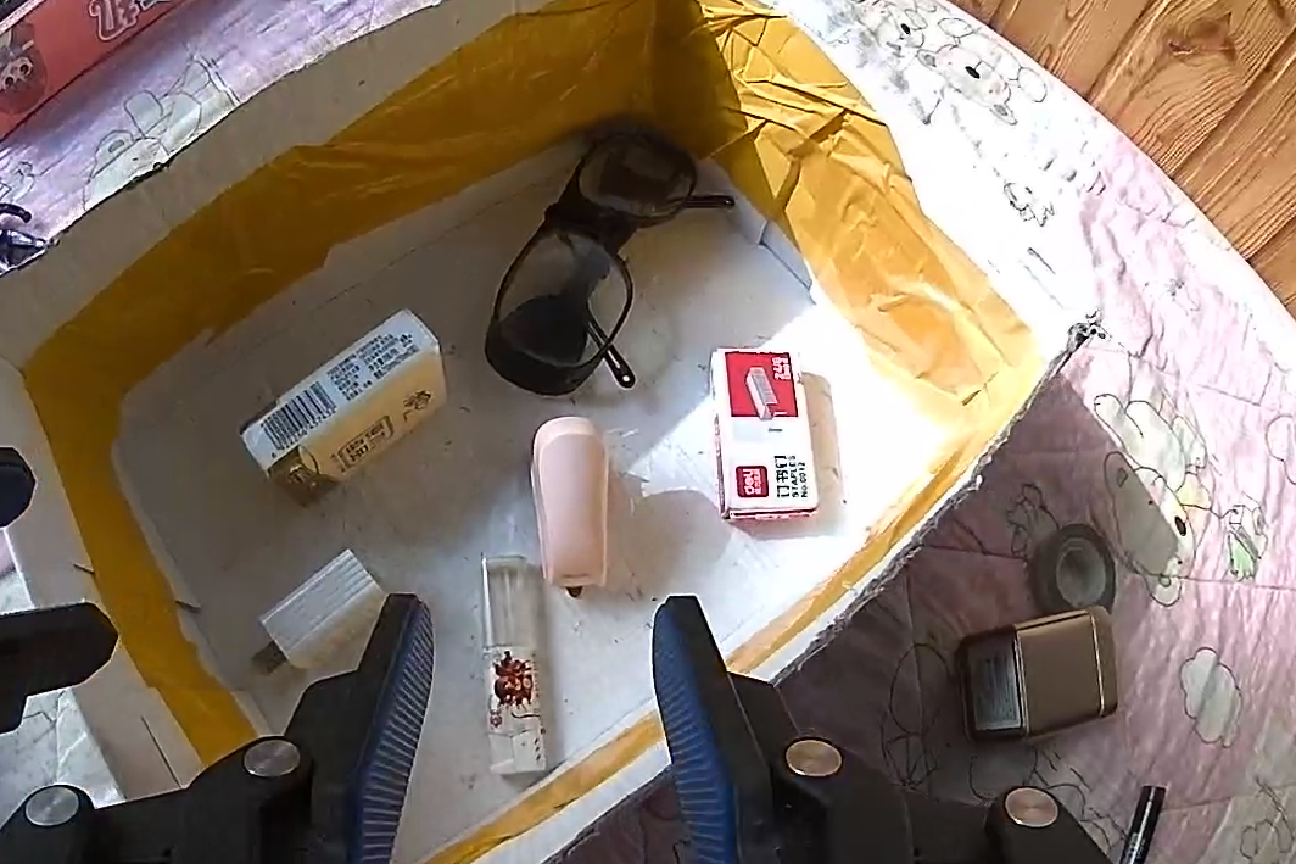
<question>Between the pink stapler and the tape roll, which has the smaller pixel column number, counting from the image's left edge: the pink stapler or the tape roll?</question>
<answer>the pink stapler</answer>
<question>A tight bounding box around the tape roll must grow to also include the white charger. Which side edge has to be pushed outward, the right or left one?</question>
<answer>left</answer>
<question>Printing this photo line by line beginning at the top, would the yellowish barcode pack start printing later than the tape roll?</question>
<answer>no</answer>
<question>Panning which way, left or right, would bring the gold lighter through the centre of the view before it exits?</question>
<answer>right</answer>
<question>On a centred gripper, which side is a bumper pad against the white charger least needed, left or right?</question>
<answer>right</answer>
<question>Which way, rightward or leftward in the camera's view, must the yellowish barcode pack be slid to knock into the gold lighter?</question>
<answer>rightward</answer>
